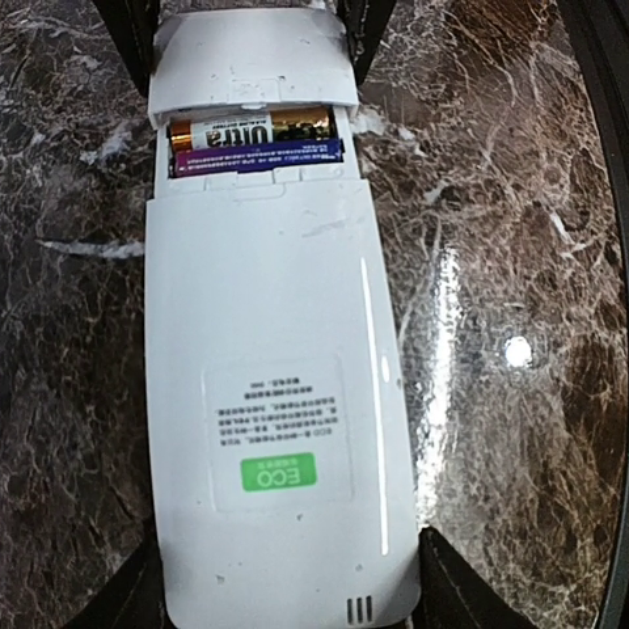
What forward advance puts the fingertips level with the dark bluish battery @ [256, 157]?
0.051m
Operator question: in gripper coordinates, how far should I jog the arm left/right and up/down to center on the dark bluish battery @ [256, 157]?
left 0.010m; up 0.079m
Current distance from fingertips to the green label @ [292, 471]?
0.025m
